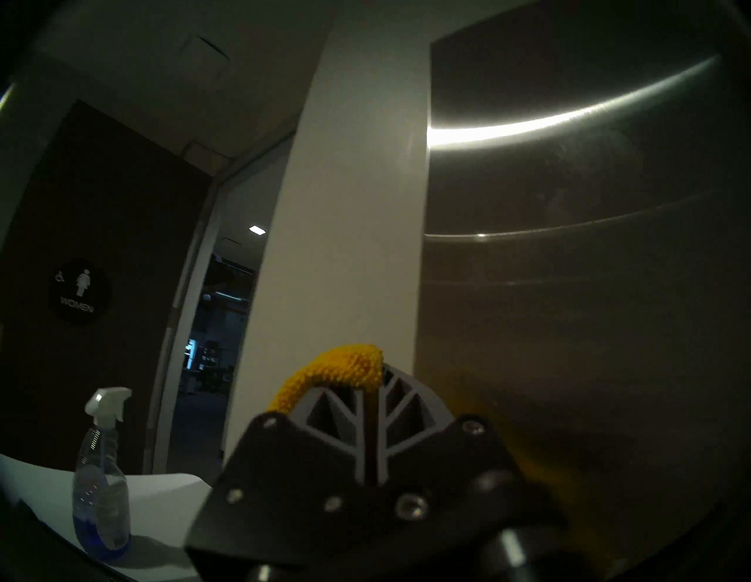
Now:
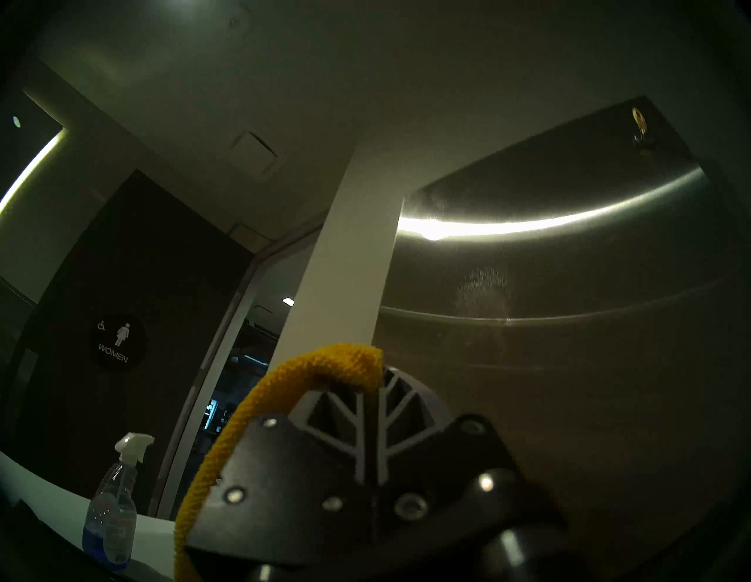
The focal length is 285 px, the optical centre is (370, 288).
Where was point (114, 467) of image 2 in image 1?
[90, 433]
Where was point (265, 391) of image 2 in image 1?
on the gripper
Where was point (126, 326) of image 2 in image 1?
[85, 273]
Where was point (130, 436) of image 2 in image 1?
[102, 392]
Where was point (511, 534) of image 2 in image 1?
on the gripper
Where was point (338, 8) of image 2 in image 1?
out of view
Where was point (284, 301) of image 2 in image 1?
[251, 229]
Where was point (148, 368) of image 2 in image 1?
[116, 315]
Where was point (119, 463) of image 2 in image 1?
[94, 427]
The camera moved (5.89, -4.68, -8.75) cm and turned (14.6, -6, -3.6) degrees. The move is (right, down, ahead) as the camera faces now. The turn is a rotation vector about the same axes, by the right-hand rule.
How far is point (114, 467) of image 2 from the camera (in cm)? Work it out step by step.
Same point in image 1: (90, 433)
Lens distortion: too large to triangulate
Depth ≈ 38.1 cm
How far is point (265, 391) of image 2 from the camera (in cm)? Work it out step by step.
Same point in image 1: it moves with the camera, so can't triangulate
Depth ≈ 8.4 cm
